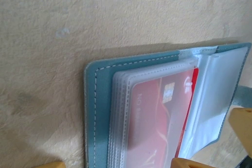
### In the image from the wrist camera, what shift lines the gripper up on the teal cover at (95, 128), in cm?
1 cm to the left, then 2 cm up

